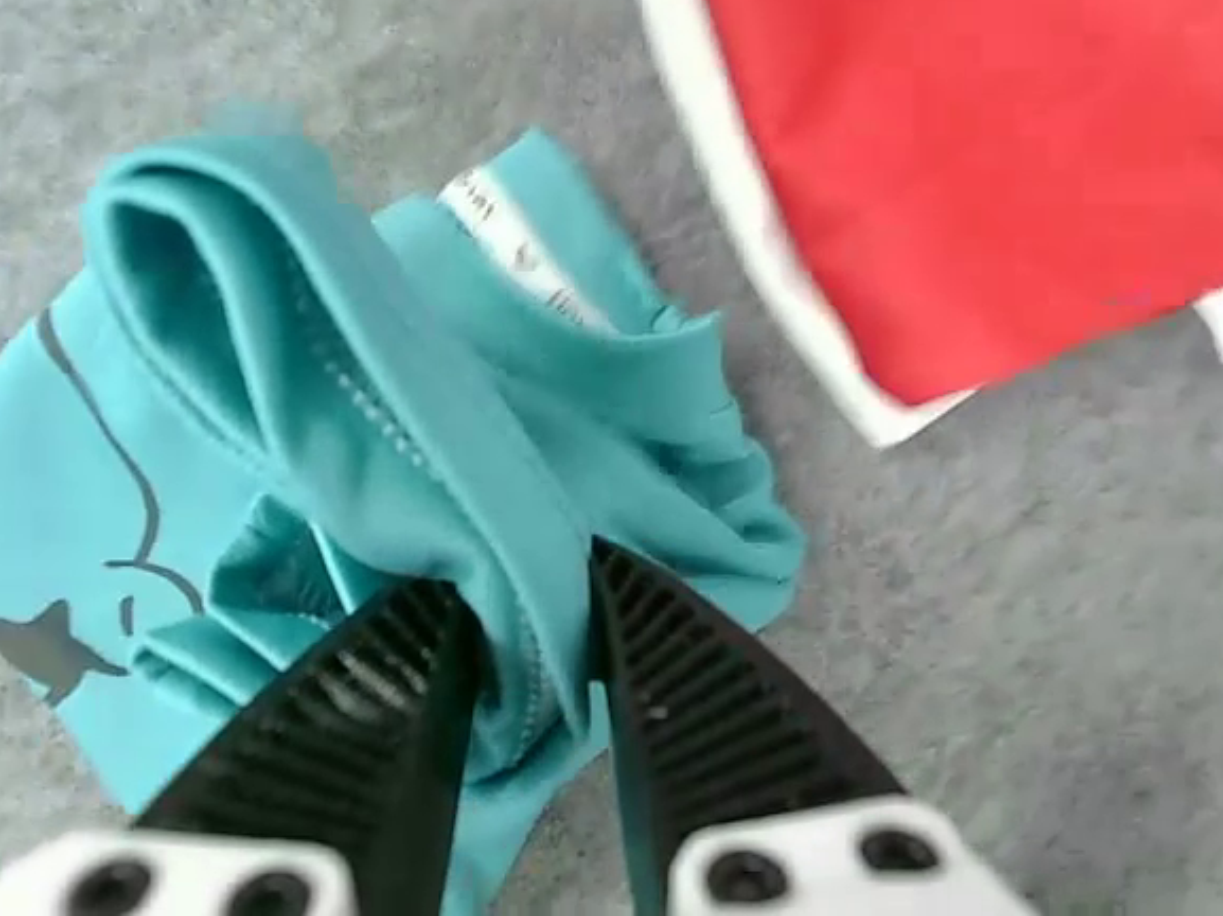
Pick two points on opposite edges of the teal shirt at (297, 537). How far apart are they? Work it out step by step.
Actual size ≈ 16.1 cm
Endpoints: (82, 756), (612, 219)
Apparent size = √((612 − 82)² + (756 − 219)²) = 754 px
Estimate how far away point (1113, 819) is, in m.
0.24
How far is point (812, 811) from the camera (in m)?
0.08
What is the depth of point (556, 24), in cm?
22.5
